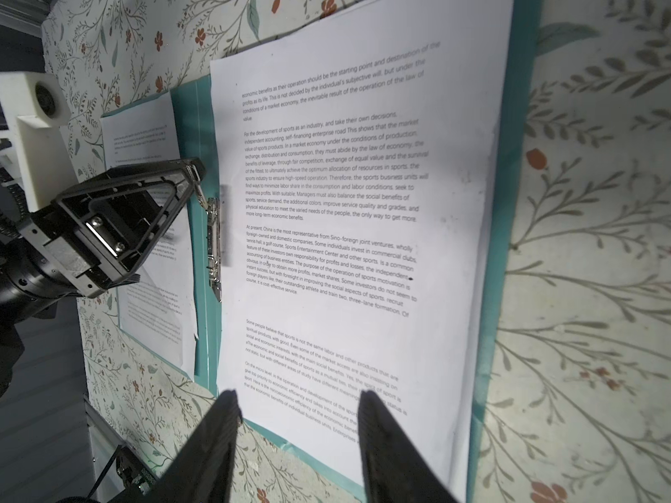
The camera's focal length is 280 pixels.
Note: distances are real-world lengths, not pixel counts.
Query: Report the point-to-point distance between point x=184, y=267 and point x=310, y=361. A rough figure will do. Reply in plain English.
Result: Best guess: 7 in.
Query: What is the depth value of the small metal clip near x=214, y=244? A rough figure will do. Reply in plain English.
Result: About 10 in.
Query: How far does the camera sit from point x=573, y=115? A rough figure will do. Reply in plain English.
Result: Close to 5 in.
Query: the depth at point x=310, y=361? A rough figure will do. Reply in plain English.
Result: Estimated at 9 in.
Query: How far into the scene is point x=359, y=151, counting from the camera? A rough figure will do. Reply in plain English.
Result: 7 in or so.
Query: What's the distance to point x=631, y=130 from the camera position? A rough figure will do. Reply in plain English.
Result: About 5 in.
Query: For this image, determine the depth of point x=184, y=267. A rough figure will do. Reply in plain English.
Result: 12 in from the camera.
